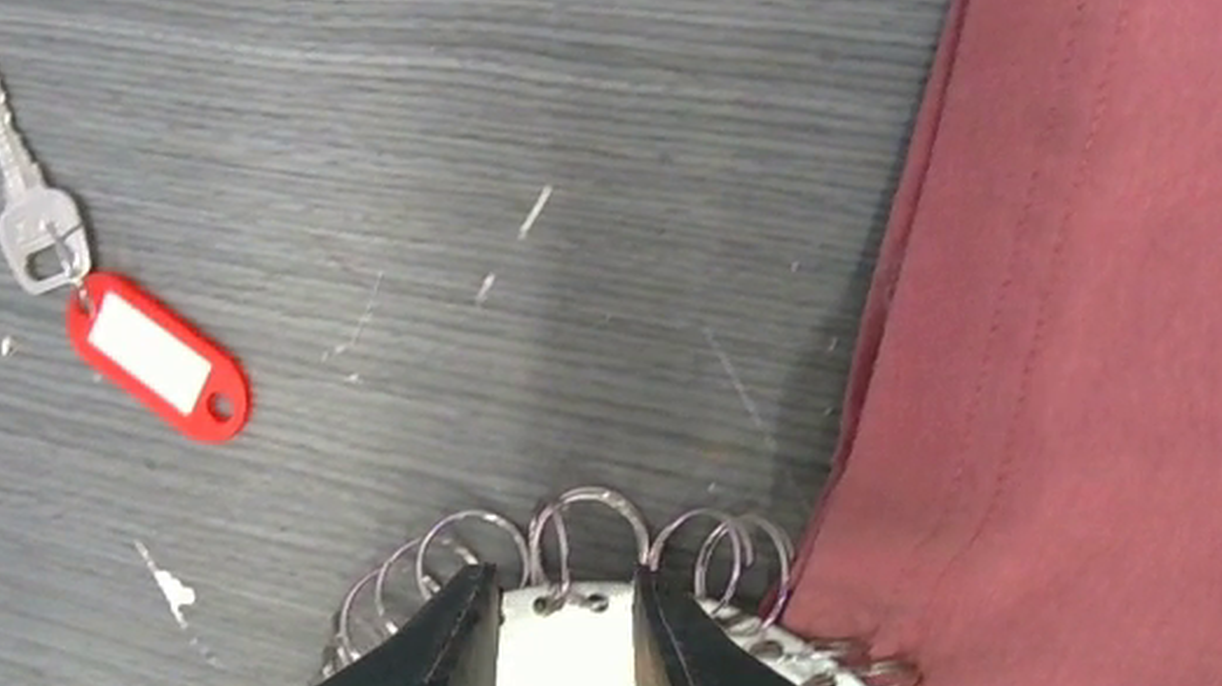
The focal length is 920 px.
If the robot picked up the dark-red cloth bag near (x=1075, y=516), which horizontal direction would it need to carry it to reach the red-tagged key? left
If the robot picked up the dark-red cloth bag near (x=1075, y=516) and carried it to the red-tagged key, would that object end up farther from the camera or closer to it than where it started? farther
To get the red-tagged key to the dark-red cloth bag near (x=1075, y=516), which way does it have to go in the frame: down or up? down
